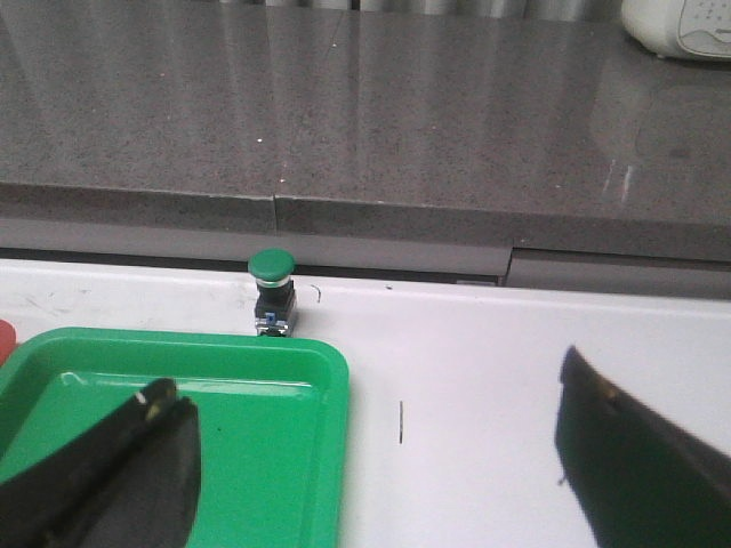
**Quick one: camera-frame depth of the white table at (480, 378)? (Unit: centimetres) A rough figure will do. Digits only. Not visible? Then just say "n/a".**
47

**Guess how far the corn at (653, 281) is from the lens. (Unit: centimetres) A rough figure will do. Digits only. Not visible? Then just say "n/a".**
n/a

